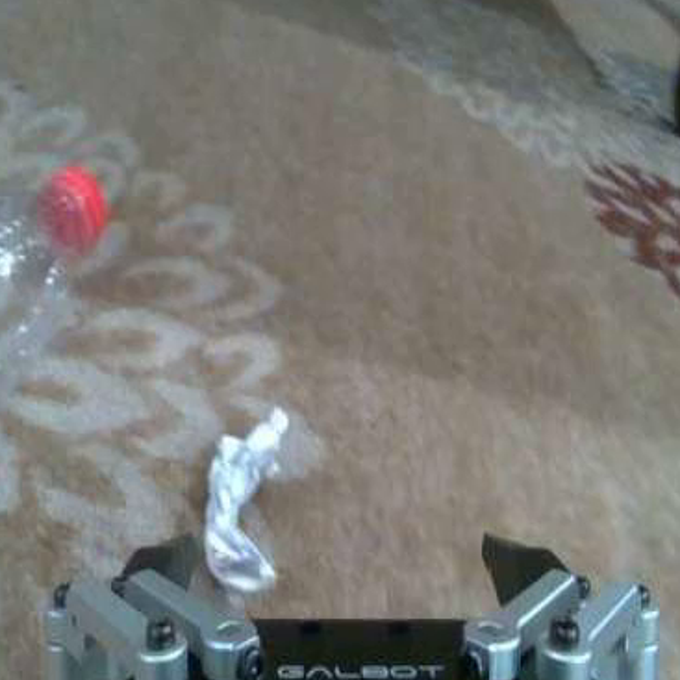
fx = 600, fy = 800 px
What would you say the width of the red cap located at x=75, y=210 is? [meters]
0.033 m

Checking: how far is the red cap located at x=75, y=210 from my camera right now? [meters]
I'd say 0.301 m.

